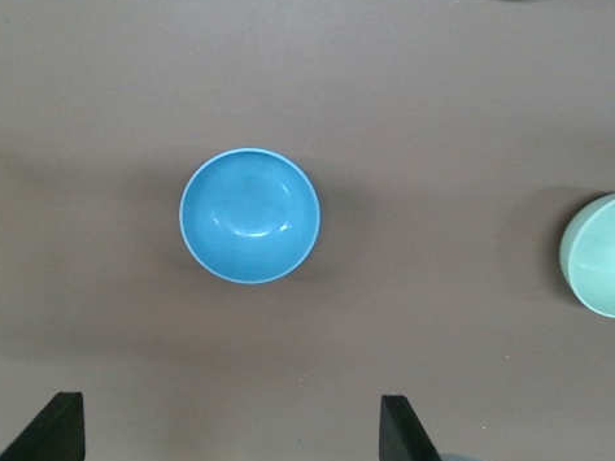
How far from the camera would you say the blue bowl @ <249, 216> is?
52.5cm

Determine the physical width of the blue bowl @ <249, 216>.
13.7cm

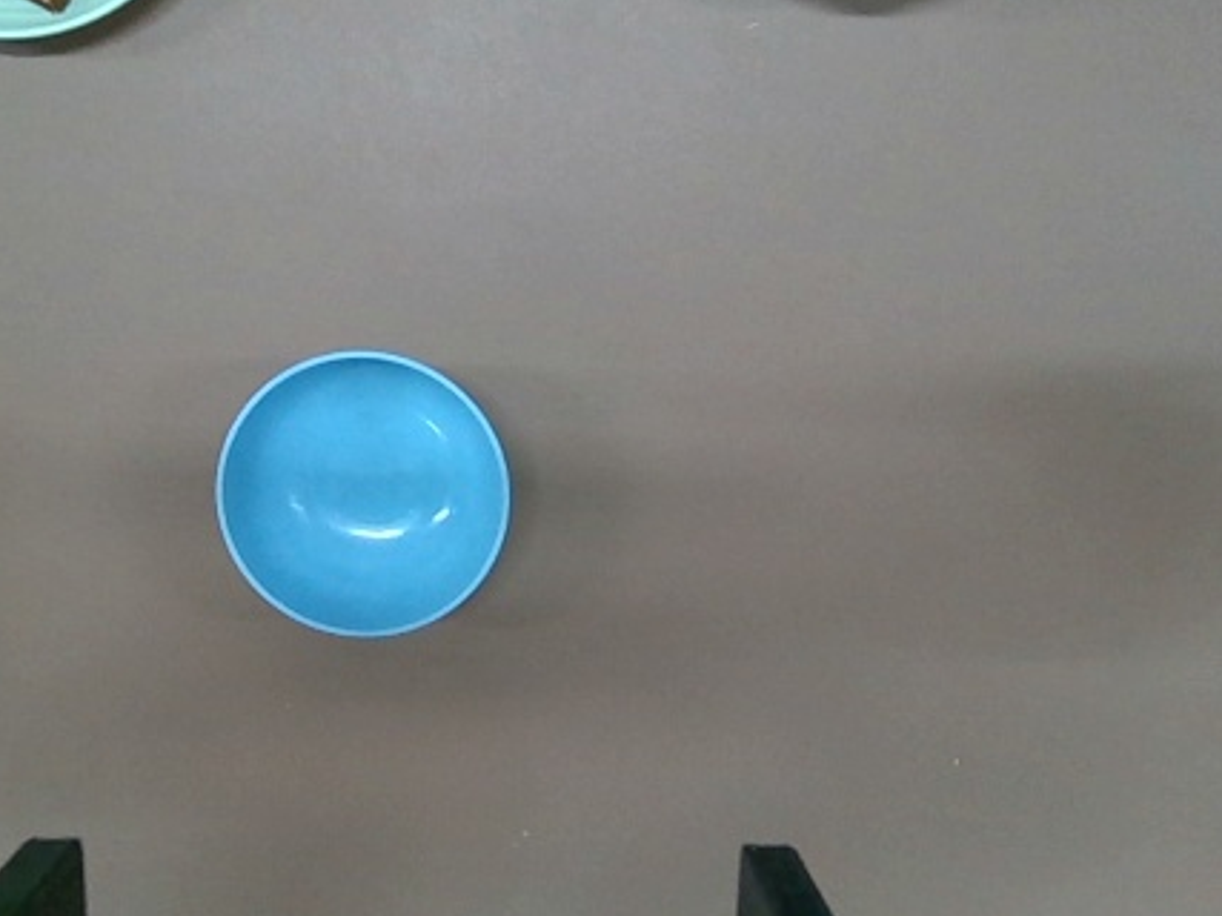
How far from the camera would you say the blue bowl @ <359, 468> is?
54.7cm

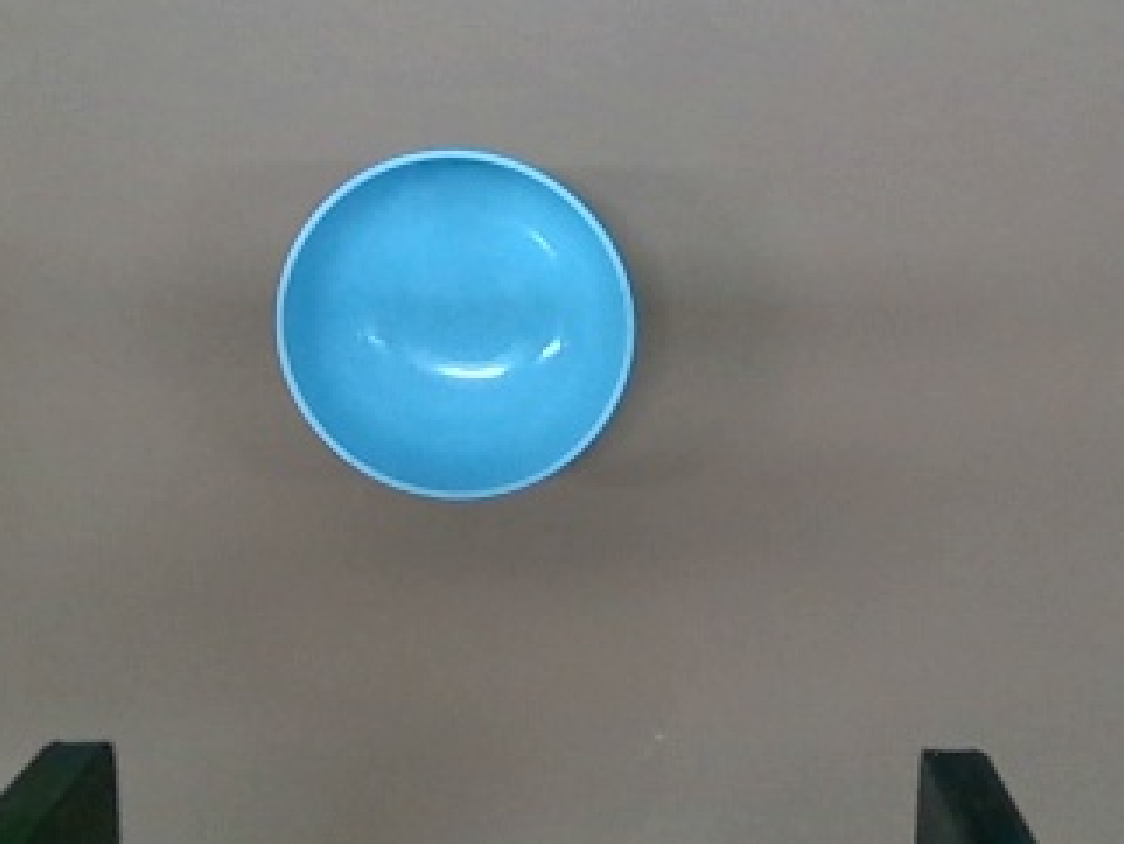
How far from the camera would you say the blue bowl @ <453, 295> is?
54.8cm

